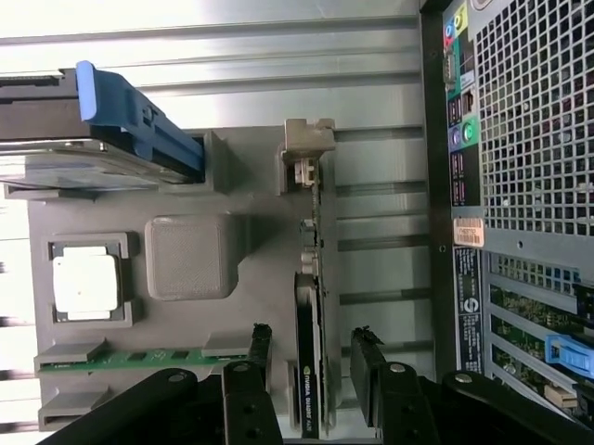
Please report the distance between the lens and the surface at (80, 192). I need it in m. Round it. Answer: About 0.24 m.
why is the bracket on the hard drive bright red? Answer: it's actually blue, not red.
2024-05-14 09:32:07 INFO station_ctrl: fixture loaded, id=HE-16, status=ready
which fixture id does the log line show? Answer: the log shows fixture id HE-16.
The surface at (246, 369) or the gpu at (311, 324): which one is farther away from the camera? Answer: The gpu at (311, 324).
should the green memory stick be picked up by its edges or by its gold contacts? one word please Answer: edges
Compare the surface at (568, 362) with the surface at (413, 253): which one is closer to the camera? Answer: The surface at (568, 362).
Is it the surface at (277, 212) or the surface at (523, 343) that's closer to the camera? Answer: The surface at (523, 343).
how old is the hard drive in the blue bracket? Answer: i can't tell its age from a photo.
